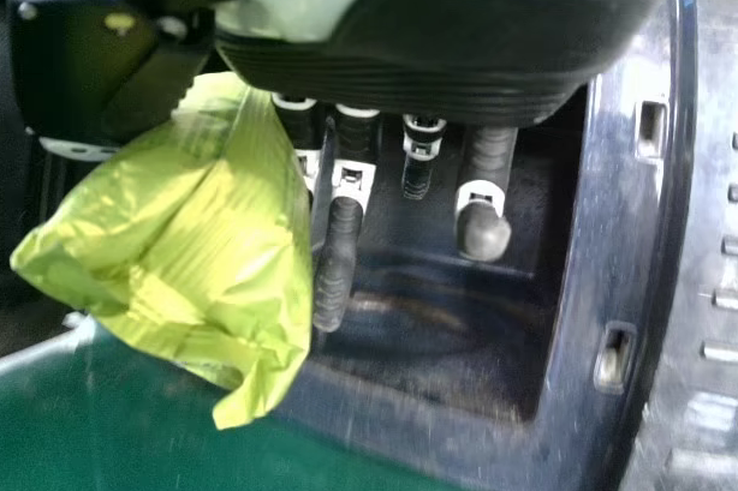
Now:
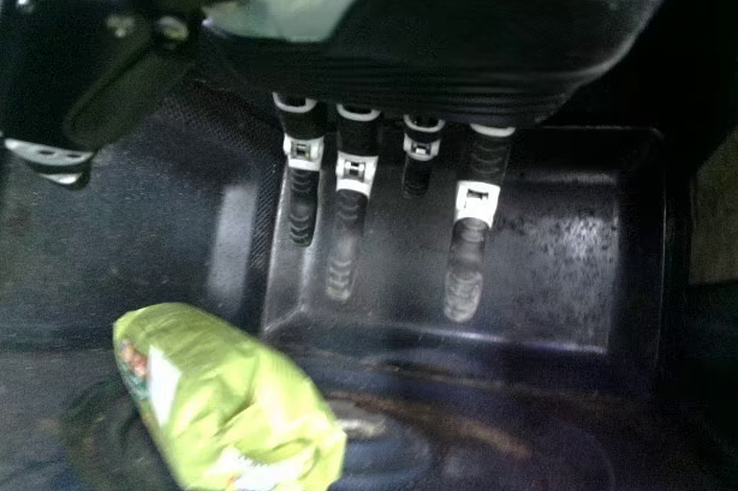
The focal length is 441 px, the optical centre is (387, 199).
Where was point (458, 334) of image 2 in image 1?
[439, 258]
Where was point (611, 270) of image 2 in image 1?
[540, 223]
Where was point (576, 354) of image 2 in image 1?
[513, 275]
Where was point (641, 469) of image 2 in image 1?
[520, 339]
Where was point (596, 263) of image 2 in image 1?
[531, 217]
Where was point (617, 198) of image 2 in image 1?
[549, 176]
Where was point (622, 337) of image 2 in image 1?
[543, 268]
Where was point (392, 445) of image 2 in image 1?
[395, 317]
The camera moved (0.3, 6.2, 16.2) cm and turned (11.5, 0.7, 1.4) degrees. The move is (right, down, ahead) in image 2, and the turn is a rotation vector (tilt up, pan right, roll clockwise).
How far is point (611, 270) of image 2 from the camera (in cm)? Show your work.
Same point in image 1: (540, 223)
Lens distortion: too large to triangulate
Depth ≈ 28.3 cm
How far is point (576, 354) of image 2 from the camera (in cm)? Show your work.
Same point in image 1: (513, 275)
Lens distortion: too large to triangulate
Depth ≈ 27.7 cm
